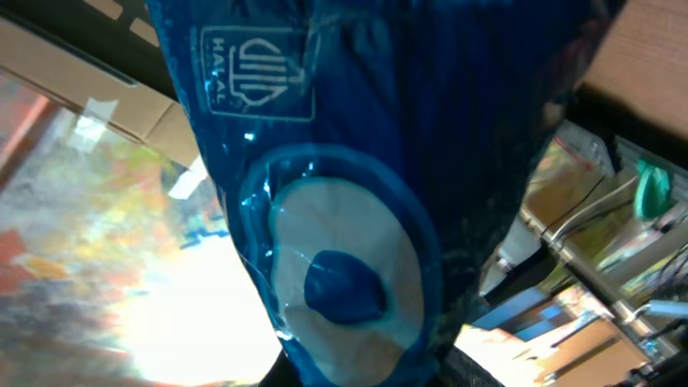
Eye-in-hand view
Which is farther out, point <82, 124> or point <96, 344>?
point <96, 344>
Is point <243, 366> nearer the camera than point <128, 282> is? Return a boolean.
false
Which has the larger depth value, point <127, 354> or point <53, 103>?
point <127, 354>
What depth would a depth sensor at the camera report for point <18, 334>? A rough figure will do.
1.01 metres
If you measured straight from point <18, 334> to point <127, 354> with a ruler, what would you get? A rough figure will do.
0.34 metres
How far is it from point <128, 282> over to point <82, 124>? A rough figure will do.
0.53 metres
